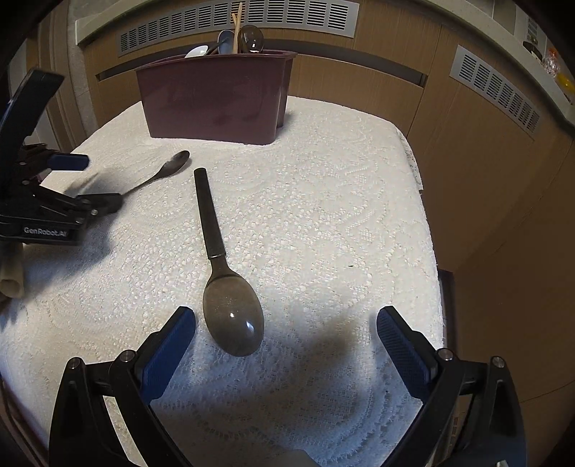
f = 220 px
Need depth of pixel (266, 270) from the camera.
around 136 mm

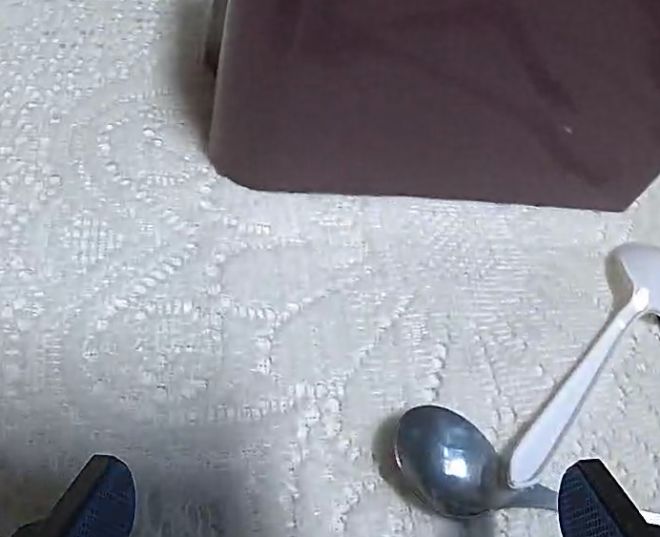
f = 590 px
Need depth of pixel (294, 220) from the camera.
around 176 mm

